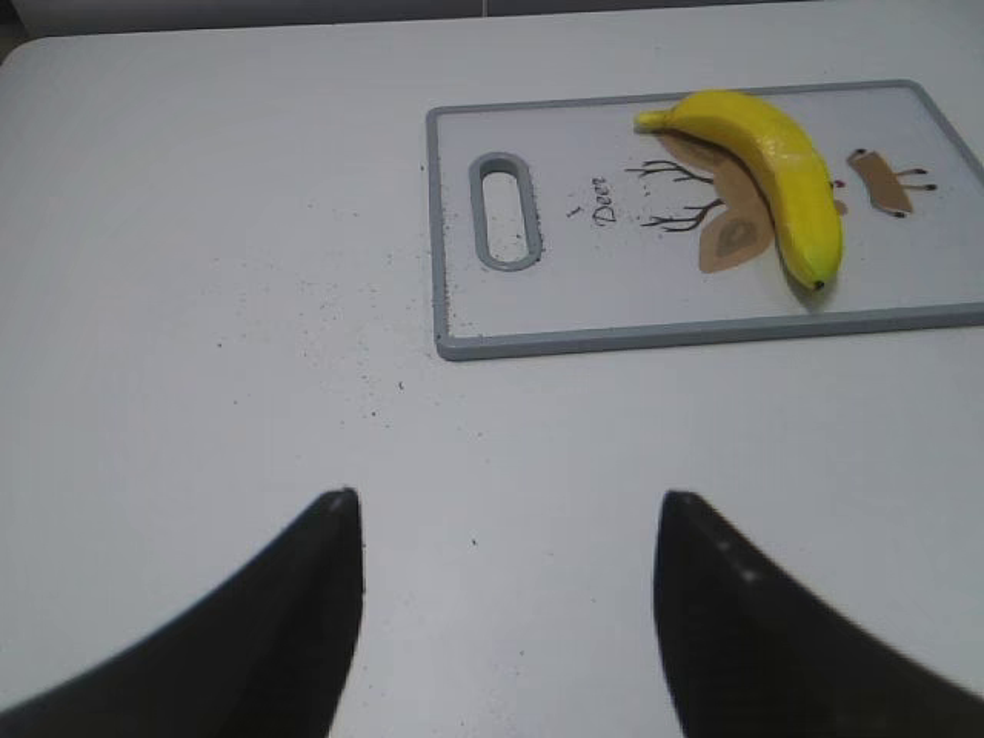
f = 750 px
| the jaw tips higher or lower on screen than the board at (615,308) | lower |
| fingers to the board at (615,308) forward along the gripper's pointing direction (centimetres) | 31.6 |
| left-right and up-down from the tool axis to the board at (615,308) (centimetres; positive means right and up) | 6.6, -5.9 |
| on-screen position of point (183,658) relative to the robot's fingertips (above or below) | below |
